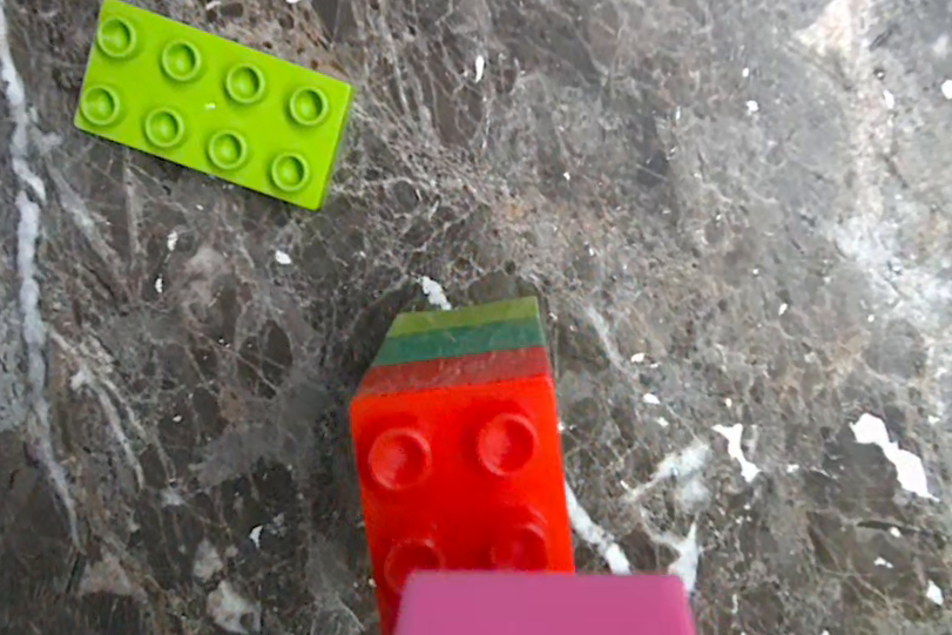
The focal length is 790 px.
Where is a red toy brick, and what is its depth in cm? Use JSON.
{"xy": [457, 443], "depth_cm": 12.0}
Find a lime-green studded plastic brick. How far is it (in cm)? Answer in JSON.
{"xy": [183, 95], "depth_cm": 19.8}
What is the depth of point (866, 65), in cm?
21.1
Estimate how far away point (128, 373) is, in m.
0.22
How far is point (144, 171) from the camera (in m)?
0.21
